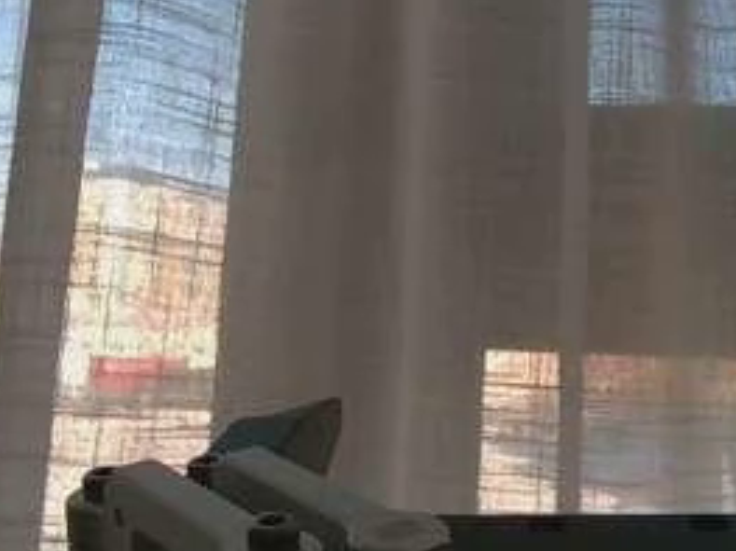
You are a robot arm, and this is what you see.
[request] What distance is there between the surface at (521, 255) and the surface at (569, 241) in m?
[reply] 0.08 m.
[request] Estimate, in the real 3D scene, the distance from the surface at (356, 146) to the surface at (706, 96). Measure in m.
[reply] 0.60 m.
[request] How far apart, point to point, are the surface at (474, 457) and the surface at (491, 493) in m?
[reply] 0.06 m.
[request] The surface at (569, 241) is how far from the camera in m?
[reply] 1.81 m.
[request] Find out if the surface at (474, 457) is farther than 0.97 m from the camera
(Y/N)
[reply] Y.
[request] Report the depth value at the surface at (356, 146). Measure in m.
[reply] 1.92 m.
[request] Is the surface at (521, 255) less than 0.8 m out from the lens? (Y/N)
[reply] N.
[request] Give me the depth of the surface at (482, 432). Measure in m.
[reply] 1.85 m.
